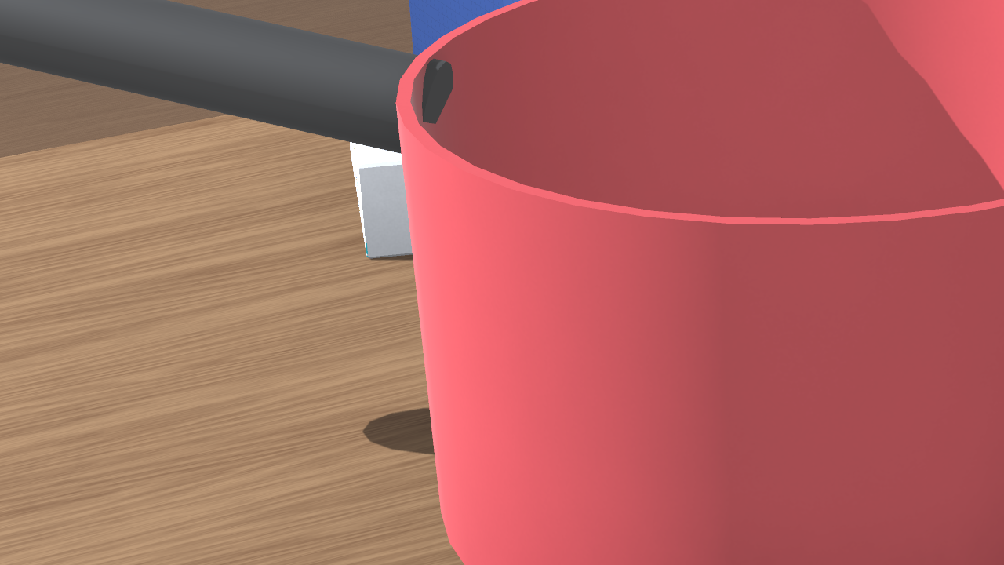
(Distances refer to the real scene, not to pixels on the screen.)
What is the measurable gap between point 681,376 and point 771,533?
35 millimetres

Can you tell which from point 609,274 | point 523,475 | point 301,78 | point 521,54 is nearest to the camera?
point 609,274

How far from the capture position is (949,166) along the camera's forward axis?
23.55 inches

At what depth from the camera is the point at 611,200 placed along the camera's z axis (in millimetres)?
602

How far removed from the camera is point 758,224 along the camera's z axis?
0.44 metres

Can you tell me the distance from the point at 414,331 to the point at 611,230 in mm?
194

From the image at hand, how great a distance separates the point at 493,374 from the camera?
48.8 cm

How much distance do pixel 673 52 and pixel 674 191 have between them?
0.115 feet

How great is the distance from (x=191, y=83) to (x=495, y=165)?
0.07 meters

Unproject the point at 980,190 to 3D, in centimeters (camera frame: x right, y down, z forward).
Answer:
(11.4, -2.2, 59.6)

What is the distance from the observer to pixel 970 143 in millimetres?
593

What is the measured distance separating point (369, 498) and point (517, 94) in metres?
0.10

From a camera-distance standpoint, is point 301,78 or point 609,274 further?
point 301,78

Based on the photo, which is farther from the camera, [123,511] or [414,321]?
[414,321]

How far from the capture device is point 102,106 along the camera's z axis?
370.1 centimetres

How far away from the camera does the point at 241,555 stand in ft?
1.76

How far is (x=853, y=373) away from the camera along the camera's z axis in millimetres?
450

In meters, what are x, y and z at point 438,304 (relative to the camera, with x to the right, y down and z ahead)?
(-0.013, 0.004, 0.503)

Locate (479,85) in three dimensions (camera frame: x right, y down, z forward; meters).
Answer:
(-0.005, -0.044, 0.563)

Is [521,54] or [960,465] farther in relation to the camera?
[521,54]

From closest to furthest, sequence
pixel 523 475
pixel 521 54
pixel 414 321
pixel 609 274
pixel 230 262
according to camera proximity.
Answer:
1. pixel 609 274
2. pixel 523 475
3. pixel 521 54
4. pixel 414 321
5. pixel 230 262

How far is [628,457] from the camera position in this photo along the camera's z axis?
0.47 m

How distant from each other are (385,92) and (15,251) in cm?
20.9
